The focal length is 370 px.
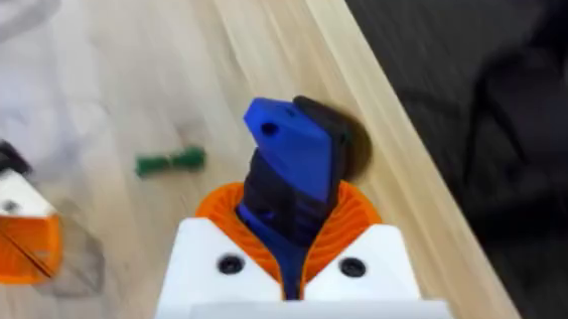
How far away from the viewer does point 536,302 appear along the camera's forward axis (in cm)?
147.2

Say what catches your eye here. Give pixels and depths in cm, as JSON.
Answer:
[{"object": "screwdriver", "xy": [291, 167], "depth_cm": 15.7}, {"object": "dark green vegetable", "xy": [169, 162], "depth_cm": 53.5}]

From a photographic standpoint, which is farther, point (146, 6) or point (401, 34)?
point (401, 34)

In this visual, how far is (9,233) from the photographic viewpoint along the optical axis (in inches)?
12.74

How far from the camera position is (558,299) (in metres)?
1.490

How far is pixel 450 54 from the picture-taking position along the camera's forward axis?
1.782 meters

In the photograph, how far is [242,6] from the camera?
0.685 metres

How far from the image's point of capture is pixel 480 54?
181.8 centimetres

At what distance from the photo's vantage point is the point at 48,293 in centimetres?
45.9

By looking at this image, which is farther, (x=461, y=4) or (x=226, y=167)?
(x=461, y=4)

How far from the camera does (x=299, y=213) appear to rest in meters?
0.160

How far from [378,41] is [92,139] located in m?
1.495

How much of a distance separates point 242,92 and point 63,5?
0.321 metres

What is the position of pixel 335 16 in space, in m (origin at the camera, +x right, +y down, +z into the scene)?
(0.103, -0.283, 0.730)

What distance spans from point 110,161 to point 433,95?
4.962ft

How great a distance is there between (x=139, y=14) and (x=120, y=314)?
0.474m

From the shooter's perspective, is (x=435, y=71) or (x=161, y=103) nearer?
(x=161, y=103)

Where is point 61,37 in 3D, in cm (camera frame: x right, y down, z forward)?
(-35.1, -19.3, 57.9)
